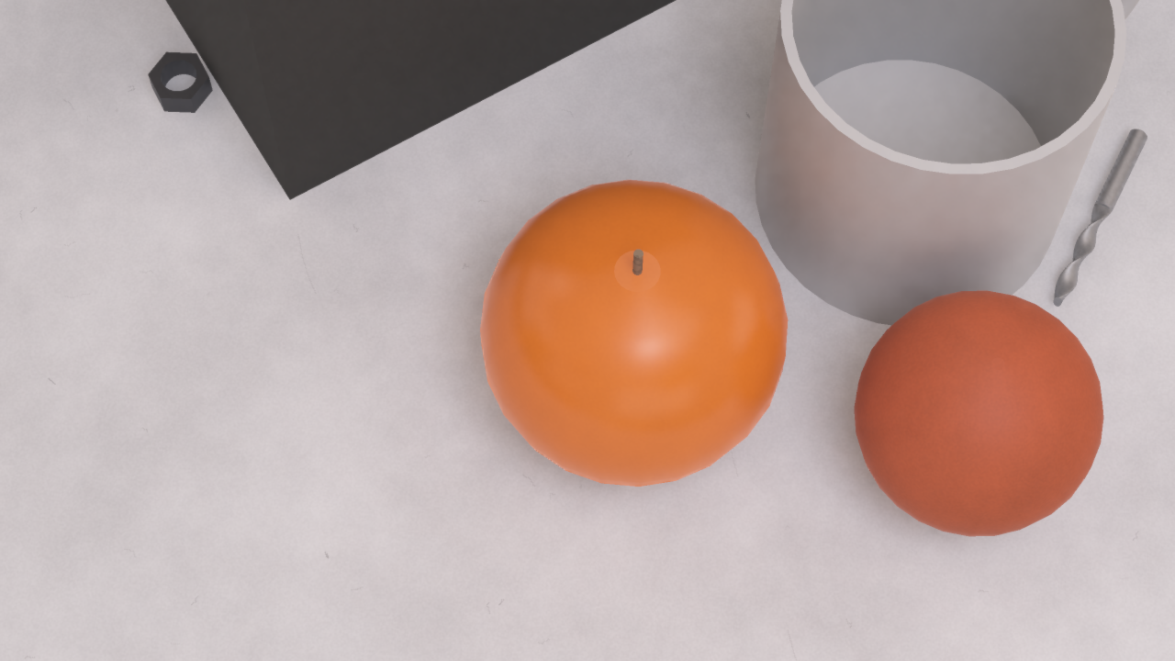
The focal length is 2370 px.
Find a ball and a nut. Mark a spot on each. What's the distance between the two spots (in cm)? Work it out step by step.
Ball: pixel (979, 413), depth ≈ 61.1 cm
Nut: pixel (176, 68), depth ≈ 72.1 cm
Difference across the image ≈ 24.7 cm
Depth difference = 72.1 − 61.1 = 11.0 cm
Straight-line distance = √(difference across the image² + depth difference²) = √(24.7² + 11.0²) = 27.0 cm
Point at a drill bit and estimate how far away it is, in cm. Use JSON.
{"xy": [1101, 211], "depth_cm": 70.3}
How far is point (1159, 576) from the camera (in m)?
0.660
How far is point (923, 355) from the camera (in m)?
0.621
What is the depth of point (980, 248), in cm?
64.7
